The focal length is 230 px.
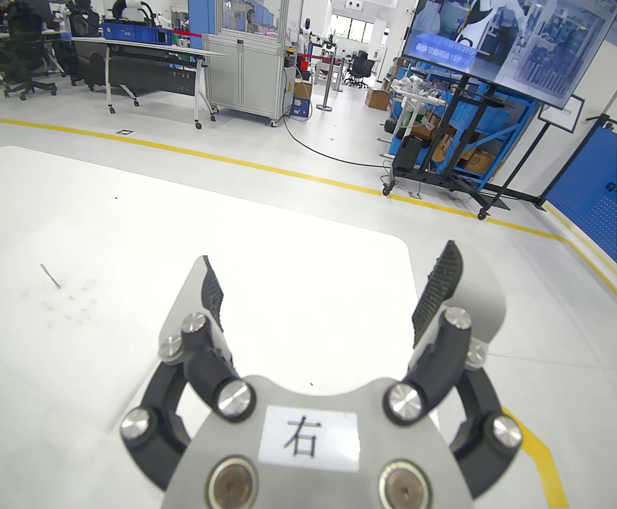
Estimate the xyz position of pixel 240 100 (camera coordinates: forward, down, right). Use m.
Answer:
(2.693, -1.788, -0.871)

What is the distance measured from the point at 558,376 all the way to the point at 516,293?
1.647 feet

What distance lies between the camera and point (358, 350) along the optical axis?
29.8 centimetres

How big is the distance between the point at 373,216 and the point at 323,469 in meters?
1.81

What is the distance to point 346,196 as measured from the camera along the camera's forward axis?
6.276 ft

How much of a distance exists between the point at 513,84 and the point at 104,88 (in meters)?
4.78

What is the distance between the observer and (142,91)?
2.99 m

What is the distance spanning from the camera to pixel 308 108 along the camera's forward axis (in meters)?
3.24

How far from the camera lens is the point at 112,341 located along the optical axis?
0.25m

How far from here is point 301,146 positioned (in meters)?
2.52

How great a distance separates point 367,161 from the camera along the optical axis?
8.267 ft

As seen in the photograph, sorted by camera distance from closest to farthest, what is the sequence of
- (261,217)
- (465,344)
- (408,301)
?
(465,344)
(408,301)
(261,217)

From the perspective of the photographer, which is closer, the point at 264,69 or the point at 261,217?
the point at 261,217

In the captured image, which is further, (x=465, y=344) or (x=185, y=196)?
(x=185, y=196)

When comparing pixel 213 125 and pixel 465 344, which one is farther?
pixel 213 125

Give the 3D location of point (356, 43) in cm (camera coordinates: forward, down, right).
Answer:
(482.7, -453.4, 97.3)

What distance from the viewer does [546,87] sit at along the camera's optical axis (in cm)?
143.5

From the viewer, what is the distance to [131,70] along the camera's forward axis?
2282 mm

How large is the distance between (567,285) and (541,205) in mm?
1272

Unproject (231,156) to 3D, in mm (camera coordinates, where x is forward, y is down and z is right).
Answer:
(2085, -847, -746)

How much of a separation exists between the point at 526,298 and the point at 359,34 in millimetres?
6170

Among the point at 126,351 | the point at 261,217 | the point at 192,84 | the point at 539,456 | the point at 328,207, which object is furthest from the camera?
the point at 192,84

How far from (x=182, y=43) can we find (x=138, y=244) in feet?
9.95
